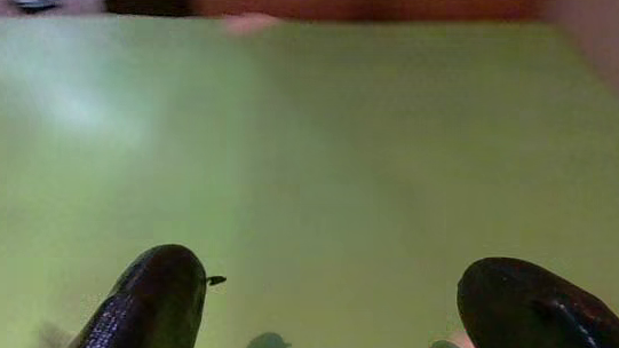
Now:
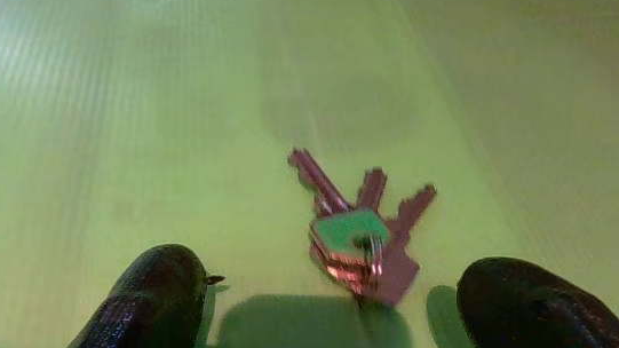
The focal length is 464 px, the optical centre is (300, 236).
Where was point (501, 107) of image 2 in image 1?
[265, 306]
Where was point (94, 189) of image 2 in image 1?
out of view
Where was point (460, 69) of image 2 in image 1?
[251, 264]
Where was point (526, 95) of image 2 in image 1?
[298, 292]
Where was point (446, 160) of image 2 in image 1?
out of view
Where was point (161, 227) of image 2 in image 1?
out of view
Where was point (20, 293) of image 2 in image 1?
out of view
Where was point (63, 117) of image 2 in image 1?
out of view
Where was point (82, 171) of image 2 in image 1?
out of view
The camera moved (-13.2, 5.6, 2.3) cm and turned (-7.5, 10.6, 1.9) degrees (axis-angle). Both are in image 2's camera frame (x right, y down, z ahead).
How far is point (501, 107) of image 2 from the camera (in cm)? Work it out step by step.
Same point in image 1: (265, 306)
Lens distortion: small
With the camera's turn undone = (265, 306) rotated by (7.5, -10.6, -1.9) degrees = (179, 248)
Parallax in x = 179 - 501 = -322 px
Pixels from centre = 179 - 300 = -121 px
Depth = (focal length · move right - pixels from centre · move ahead) / parallax = (464 · (-13.2) - (-121) · 2.3) / (-322) = (-6124.8 - (-278.3)) / (-322) = -5846.5 / (-322) = 18.2 cm
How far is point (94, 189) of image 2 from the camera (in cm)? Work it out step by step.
Same point in image 1: out of view, so can't triangulate
Depth by eye ≈ 13.2 cm
